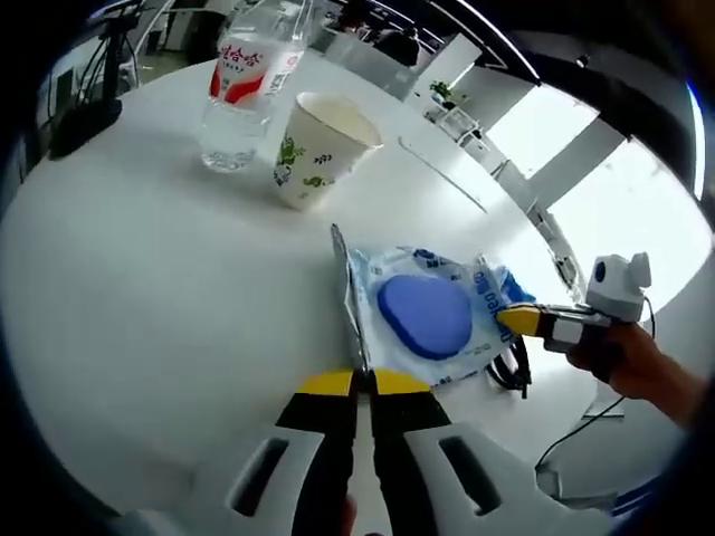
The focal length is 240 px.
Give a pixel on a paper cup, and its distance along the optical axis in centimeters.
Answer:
[312, 151], 13.8 centimeters

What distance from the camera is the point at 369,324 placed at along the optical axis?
15.5 cm

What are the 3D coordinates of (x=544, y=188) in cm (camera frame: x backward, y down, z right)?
(-224.4, -99.7, 229.4)

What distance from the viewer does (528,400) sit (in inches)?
9.28

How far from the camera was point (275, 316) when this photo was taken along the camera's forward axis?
0.429 feet

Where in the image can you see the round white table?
[155, 300]

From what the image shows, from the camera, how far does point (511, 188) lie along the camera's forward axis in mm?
1321

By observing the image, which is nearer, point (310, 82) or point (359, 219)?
point (359, 219)

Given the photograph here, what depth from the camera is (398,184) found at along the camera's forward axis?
1.018 feet

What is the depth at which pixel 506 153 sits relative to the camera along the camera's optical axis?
2.96 metres

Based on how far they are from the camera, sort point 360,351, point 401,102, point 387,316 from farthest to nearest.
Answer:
point 401,102, point 387,316, point 360,351

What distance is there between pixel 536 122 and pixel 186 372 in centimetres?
439.7

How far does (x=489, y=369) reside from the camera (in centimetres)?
21.3

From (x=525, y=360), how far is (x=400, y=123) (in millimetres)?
591

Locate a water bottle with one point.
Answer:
[241,91]

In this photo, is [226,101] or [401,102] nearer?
[226,101]

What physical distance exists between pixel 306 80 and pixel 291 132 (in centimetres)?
41.0

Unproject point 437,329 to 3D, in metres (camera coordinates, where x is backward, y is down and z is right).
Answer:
(-0.179, 0.051, 0.058)

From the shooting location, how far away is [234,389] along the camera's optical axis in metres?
0.10

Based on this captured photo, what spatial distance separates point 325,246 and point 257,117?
112 mm

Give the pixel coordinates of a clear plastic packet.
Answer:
[425, 318]
